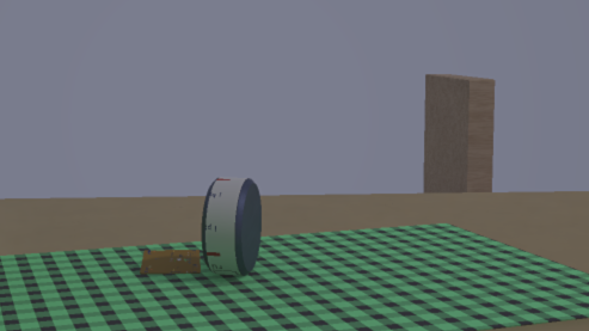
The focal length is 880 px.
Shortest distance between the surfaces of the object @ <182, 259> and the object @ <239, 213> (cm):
1 cm
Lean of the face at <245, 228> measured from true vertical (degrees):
0°
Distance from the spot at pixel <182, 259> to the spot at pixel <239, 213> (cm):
12 cm
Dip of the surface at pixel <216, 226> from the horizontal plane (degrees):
79°
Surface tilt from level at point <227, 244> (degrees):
81°
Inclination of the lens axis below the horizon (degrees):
8°
